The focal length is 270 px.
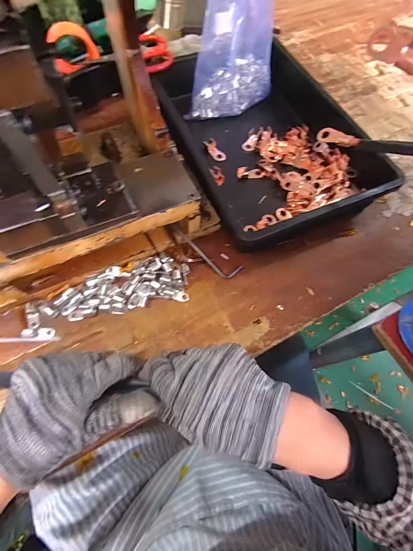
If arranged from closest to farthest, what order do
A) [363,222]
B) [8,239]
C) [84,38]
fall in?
[8,239]
[363,222]
[84,38]

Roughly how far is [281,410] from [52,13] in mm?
714

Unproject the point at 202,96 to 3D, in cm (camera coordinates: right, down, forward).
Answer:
(-0.7, -30.4, 46.0)

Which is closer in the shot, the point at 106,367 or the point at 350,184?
the point at 106,367

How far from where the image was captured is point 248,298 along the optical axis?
0.349 m

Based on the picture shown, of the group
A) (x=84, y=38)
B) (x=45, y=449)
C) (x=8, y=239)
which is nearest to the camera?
(x=45, y=449)

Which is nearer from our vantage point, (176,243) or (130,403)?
(130,403)

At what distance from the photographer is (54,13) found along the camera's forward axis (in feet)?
1.581

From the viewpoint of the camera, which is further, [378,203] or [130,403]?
[378,203]

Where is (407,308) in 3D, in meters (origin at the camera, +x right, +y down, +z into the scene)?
(0.260, 0.043, 0.356)

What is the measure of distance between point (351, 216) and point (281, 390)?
1.009ft

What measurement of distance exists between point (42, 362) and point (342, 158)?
0.466 metres

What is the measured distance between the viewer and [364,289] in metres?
0.362

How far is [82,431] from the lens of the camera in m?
0.201

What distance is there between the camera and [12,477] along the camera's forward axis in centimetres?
18.7

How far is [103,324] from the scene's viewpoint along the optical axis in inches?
12.96

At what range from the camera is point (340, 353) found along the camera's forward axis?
511 mm

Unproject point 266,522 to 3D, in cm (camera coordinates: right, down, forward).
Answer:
(6.7, 27.7, 30.9)

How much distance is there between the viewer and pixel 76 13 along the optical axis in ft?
1.655

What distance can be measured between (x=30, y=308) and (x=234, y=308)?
247 mm

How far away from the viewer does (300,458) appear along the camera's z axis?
0.666 feet

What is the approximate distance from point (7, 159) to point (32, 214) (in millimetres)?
66

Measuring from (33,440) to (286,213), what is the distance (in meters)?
0.373
